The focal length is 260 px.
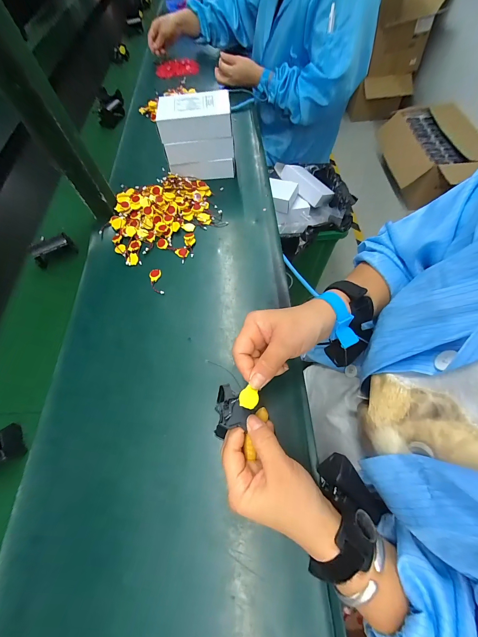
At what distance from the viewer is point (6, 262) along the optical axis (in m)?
0.646

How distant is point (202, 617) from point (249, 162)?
28.64 inches

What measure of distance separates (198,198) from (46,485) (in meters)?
0.523

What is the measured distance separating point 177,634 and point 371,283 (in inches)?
16.46

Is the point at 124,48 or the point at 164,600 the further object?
the point at 124,48

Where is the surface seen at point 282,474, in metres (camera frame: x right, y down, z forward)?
(0.038, 0.137, 0.227)

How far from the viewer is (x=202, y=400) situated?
14.37 inches

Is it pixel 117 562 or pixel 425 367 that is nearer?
pixel 425 367

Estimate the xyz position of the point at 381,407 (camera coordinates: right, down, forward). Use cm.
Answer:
(14.0, 8.7, 25.4)

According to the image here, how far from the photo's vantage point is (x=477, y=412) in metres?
0.198

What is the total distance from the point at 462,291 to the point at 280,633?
0.357 meters

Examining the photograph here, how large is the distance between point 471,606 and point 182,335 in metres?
0.380

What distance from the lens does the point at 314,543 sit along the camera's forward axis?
224mm

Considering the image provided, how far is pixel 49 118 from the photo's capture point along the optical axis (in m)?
0.368

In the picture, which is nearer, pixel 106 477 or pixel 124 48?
pixel 106 477

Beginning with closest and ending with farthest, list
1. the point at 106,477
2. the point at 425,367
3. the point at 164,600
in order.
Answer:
the point at 425,367 < the point at 164,600 < the point at 106,477

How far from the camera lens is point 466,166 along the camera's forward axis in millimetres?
1256

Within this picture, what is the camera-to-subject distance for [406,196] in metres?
1.364

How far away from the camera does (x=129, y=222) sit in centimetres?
50.4

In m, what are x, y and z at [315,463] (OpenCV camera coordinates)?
(0.087, 0.166, 0.296)

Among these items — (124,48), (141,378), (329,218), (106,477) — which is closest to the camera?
(106,477)

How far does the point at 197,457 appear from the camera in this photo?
0.327 meters

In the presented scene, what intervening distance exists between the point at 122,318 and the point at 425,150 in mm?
1845
